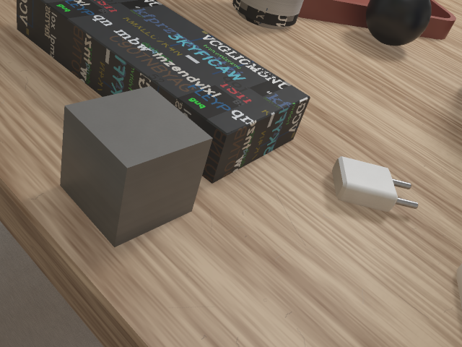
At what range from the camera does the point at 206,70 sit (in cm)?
31.2

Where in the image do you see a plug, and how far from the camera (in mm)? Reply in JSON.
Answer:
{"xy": [367, 185], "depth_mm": 298}

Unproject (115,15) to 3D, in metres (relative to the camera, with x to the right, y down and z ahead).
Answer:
(-0.080, -0.108, 0.339)

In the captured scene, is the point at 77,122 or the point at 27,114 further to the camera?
the point at 27,114

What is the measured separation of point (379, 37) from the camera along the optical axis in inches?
20.73

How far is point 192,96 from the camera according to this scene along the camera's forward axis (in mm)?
283

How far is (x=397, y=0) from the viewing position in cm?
49.8

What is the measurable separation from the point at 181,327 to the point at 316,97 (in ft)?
0.822

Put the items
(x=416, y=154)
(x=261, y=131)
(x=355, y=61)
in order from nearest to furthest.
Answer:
(x=261, y=131) < (x=416, y=154) < (x=355, y=61)

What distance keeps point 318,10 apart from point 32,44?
0.316 meters

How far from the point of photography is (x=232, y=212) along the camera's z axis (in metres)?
0.271

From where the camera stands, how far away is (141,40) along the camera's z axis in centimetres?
32.0

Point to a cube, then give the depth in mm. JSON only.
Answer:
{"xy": [131, 162], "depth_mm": 205}

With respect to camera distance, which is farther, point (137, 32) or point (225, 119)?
point (137, 32)

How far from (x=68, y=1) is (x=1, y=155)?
0.134 m

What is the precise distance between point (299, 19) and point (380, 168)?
0.274m

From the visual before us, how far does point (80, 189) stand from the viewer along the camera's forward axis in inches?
9.35

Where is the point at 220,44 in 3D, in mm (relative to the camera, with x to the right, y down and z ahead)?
(-7, -91, 347)

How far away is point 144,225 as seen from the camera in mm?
238
